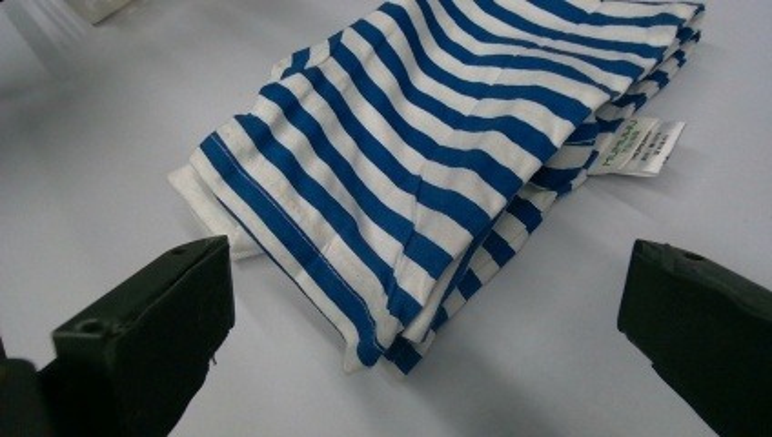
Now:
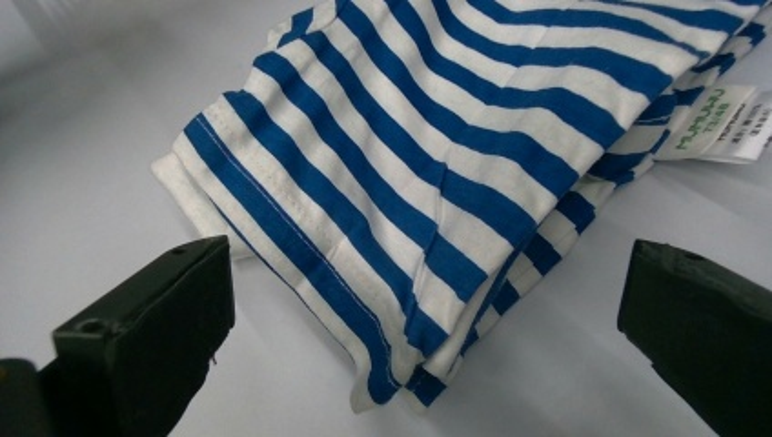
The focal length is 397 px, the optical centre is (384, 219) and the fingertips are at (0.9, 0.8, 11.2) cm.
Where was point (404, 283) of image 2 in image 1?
[386, 272]
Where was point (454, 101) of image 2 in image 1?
[427, 126]
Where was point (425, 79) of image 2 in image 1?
[403, 108]
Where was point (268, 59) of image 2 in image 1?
[272, 88]
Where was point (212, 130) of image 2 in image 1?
[224, 146]
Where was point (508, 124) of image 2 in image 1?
[470, 144]
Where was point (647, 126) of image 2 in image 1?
[577, 146]
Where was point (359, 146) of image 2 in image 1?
[349, 162]
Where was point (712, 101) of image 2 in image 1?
[629, 129]
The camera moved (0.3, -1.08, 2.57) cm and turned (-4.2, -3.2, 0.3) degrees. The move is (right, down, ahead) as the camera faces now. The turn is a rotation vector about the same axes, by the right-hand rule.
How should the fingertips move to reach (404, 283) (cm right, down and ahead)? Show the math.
Match in image 1: (386, 272)
Lens distortion: small
Corrected for the turn = (386, 272) rotated by (4.2, 3.2, -0.3) degrees = (408, 243)
Parallax in y = 243 − 283 = -40 px
Pixels from centre = 243 − 219 = 24 px
Depth = (focal length × move down − pixels from centre × move ahead) / parallax = (397 × (-1.08) − 24 × 2.57) / (-40) = (-428.76 − 61.68) / (-40) = -490.44 / (-40) = 12.3 cm
Right of the camera = (x − centre x) × depth / focal length = (404 − 384) × 12.3 / 397 = 0.6 cm
Down from the camera = (y − centre y) × depth / focal length = (283 − 219) × 12.3 / 397 = 2.0 cm
Offset = (right, down, depth) − fingertips = (0.6, 2.0, 12.3) − (0.9, 0.8, 11.2) = (-0.3, 1.2, 1.1) cm
Would closing now pinch that exact spot? maybe
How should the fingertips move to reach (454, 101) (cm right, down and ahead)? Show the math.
Match in image 1: (427, 126)
Lens distortion: small
Corrected for the turn = (427, 126) rotated by (4.2, 3.2, -0.3) degrees = (450, 94)
Parallax in y = 94 − 101 = -7 px, too small to triangulate
Estimated depth ≈ 14.5 cm
Right of the camera = (x − centre x) × depth / focal length = (454 − 384) × 14.5 / 397 = 2.6 cm
Down from the camera = (y − centre y) × depth / focal length = (101 − 219) × 14.5 / 397 = -4.3 cm
Offset = (right, down, depth) − fingertips = (2.6, -4.3, 14.5) − (0.9, 0.8, 11.2) = (1.7, -5.1, 3.3) cm
Would closing now pinch that exact spot? no
